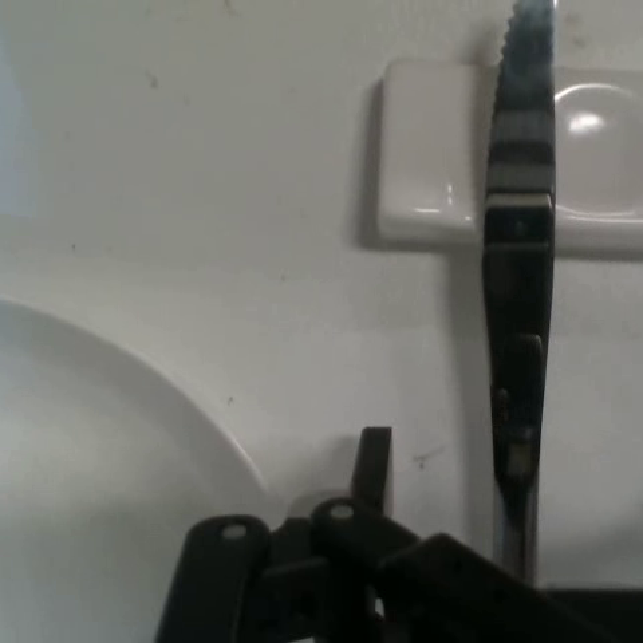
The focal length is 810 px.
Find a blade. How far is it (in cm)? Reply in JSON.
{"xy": [520, 168], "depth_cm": 18.1}
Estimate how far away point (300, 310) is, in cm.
19.8
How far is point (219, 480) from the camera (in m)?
0.187
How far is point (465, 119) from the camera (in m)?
0.186
